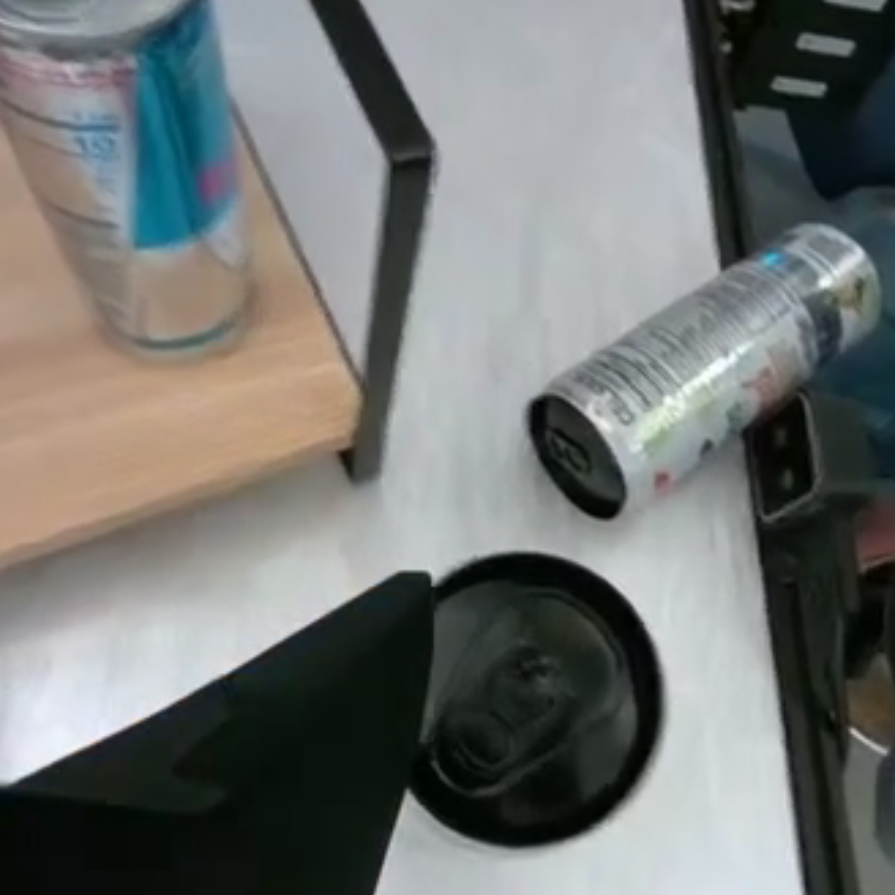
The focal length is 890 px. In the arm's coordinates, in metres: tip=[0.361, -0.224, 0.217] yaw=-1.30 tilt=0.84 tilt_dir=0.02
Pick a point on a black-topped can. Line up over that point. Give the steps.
Black-topped can: pixel (522, 697)
Spot straight below the gripper: (543, 697)
Gap right in the picture: about -0.004 m
Gap up in the picture: about 0.000 m
Picture right, in the arm's axes = (cos(yaw), sin(yaw)) = (cos(-1.30), sin(-1.30)) = (0.267, -0.964)
Picture up, in the arm's axes = (-sin(yaw), cos(yaw)) = (0.964, 0.267)
Move = gap right * picture right + gap up * picture up = -0.004 * (0.267, -0.964) + 0.000 * (0.964, 0.267) = (-0.001, 0.004) m
Target = tip + move = (0.361, -0.224) + (-0.001, 0.004) = (0.360, -0.220) m
Length of the move = sqrt((-0.001)^2 + 0.004^2) = 0.004 m
Lined up before moving (within 0.02 m)? 0.004 < 0.02, so yes
